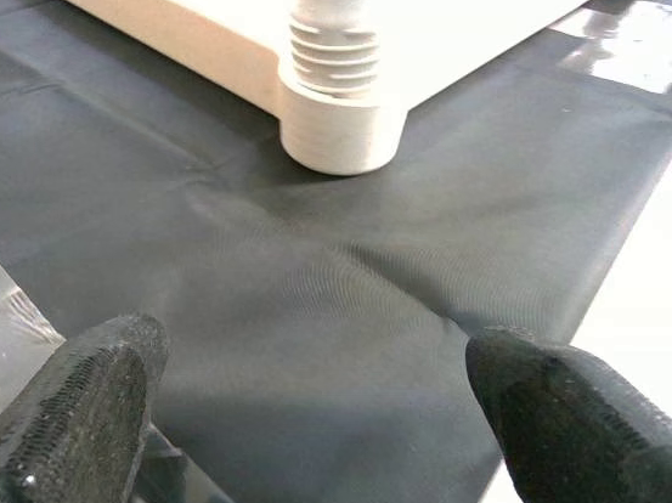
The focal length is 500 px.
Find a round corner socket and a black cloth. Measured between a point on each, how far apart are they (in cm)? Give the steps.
Round corner socket: pixel (336, 135), depth ≈ 20.7 cm
Black cloth: pixel (320, 299), depth ≈ 17.8 cm
Difference in the image plane ≈ 6.8 cm
Depth difference = 20.7 - 17.8 = 2.9 cm
Distance = sqrt(difference in the image plane^2 + depth difference^2) = sqrt(6.8^2 + 2.9^2) = 7.4 cm
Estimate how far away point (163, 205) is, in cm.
21.2
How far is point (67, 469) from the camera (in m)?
0.061
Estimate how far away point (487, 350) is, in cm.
9.3
